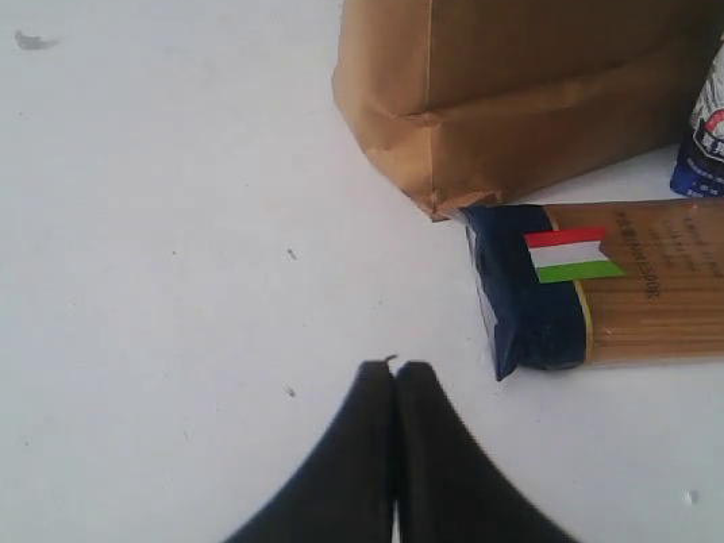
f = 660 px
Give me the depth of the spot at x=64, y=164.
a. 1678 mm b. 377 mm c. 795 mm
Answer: b
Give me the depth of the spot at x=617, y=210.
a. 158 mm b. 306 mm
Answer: b
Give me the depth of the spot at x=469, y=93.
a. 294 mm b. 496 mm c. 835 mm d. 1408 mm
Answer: a
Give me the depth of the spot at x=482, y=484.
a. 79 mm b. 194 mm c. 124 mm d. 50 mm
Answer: a
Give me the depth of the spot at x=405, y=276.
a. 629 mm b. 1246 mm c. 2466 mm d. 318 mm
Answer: d
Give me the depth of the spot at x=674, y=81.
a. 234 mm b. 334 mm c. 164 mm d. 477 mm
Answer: b
